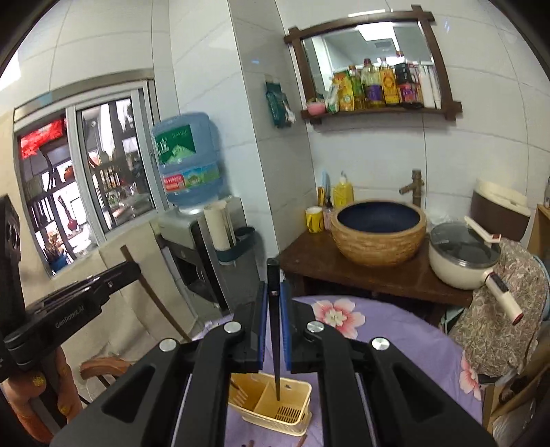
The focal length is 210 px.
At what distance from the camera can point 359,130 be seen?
0.857m

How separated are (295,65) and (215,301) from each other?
125.4 centimetres

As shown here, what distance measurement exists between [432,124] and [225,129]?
908 mm

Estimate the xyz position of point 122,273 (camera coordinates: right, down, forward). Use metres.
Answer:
(-0.130, 0.035, 0.143)

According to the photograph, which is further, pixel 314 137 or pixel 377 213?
pixel 314 137

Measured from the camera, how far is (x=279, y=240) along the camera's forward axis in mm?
931

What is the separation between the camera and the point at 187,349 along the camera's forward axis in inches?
2.67

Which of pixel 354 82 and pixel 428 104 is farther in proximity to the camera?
pixel 354 82

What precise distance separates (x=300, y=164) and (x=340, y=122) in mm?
297

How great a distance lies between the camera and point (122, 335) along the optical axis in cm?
78.7

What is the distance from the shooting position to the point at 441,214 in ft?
2.511

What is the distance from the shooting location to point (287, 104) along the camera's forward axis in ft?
2.565

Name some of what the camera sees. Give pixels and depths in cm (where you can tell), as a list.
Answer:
- black chopstick [274, 309]
- fork [238, 393]: 28.8 cm

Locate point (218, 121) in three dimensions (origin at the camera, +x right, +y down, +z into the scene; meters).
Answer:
(-0.242, -0.482, 0.803)

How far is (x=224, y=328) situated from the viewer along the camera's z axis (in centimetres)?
7.6

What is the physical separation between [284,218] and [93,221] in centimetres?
89.7

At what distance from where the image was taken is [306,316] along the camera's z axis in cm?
8.8

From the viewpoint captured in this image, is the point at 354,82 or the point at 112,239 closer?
the point at 354,82
